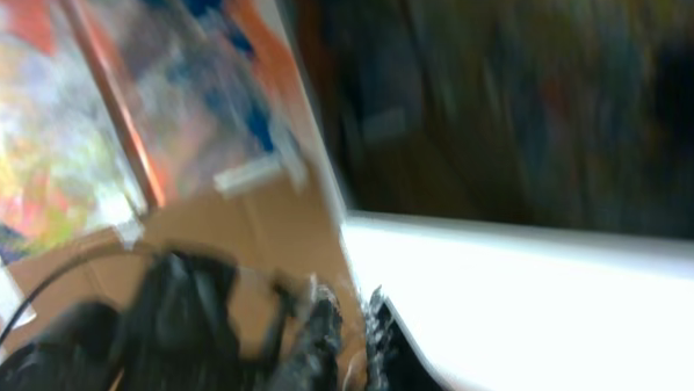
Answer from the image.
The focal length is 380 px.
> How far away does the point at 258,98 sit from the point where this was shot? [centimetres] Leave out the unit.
105
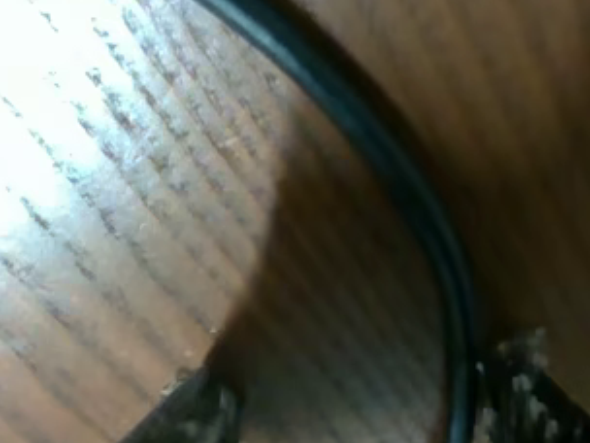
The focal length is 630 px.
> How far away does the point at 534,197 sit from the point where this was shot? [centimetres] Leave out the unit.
8
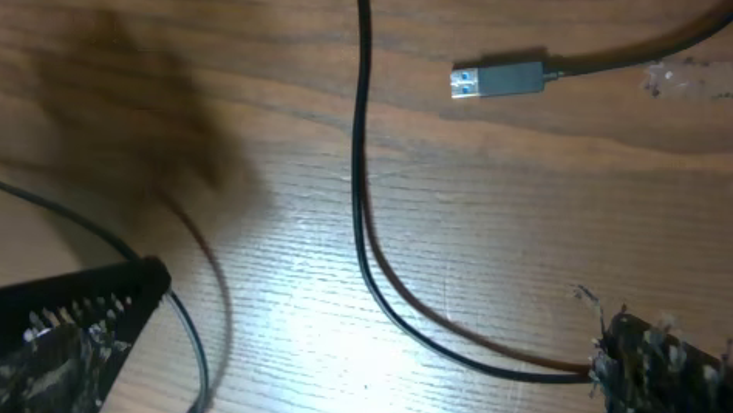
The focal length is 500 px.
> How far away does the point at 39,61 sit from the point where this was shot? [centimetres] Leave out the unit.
27
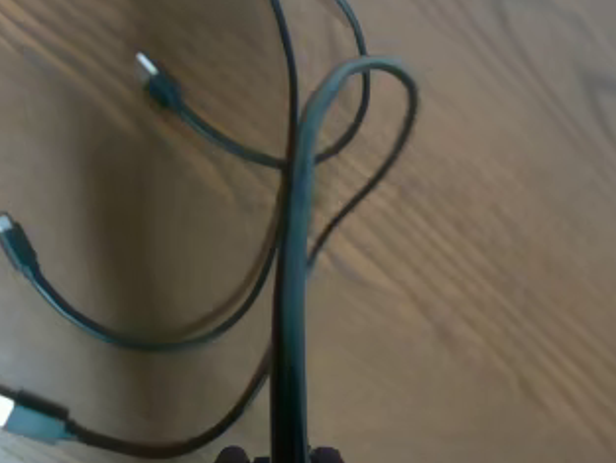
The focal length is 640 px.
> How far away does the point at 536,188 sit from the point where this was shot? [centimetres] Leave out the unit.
48
